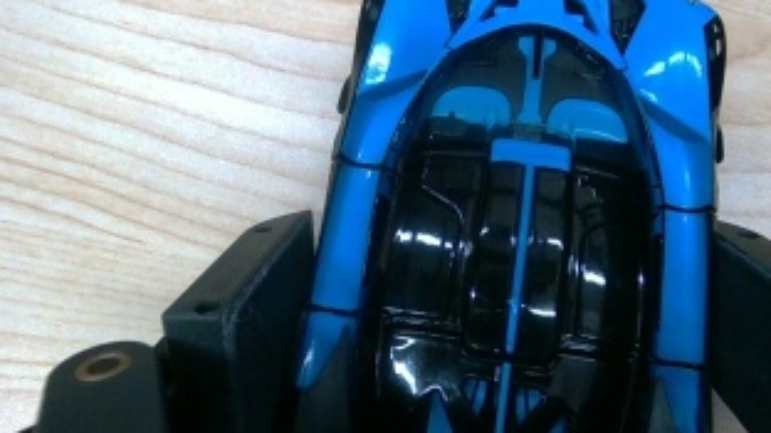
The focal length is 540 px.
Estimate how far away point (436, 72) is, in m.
0.084
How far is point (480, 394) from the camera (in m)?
0.068
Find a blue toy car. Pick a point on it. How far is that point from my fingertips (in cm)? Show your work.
Where the fingertips would meet: at (483, 255), depth ≈ 11.2 cm
Blue toy car: at (502, 387), depth ≈ 6.8 cm
Ahead = object depth − fingertip depth = 6.8 − 11.2 = -4.4 cm
Right of the fingertips ≈ -0.1 cm
Down from the fingertips ≈ 1.4 cm
Total distance = √(ahead² + right² + down²) = √((-4.4)² + (-0.1)² + 1.4²) = 4.6 cm
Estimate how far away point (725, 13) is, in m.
0.127
